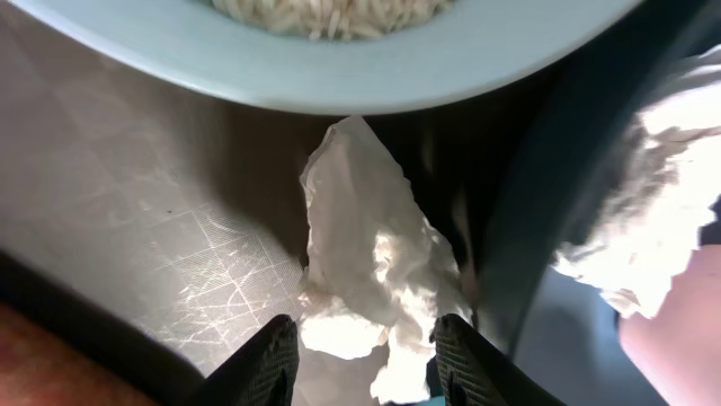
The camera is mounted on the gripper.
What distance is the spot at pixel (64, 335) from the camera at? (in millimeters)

104

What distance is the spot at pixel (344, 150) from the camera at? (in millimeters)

89

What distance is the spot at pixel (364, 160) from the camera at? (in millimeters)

91

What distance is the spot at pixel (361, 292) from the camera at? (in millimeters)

92

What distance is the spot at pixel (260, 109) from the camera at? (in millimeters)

90

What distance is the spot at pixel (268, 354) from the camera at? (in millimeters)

72

